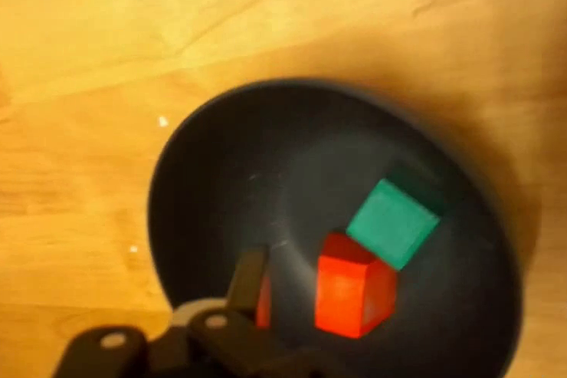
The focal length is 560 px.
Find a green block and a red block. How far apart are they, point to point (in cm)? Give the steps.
Green block: pixel (394, 223), depth ≈ 25.7 cm
Red block: pixel (355, 291), depth ≈ 26.7 cm
Difference in the image plane ≈ 3.7 cm
Depth difference = 26.7 - 25.7 = 1.0 cm
Total distance = √(difference in the image plane² + depth difference²) = √(3.7² + 1.0²) = 3.8 cm
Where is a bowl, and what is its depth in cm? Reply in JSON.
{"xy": [306, 138], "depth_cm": 27.4}
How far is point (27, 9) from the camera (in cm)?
32.0
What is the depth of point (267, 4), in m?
0.26
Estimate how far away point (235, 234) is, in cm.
29.7
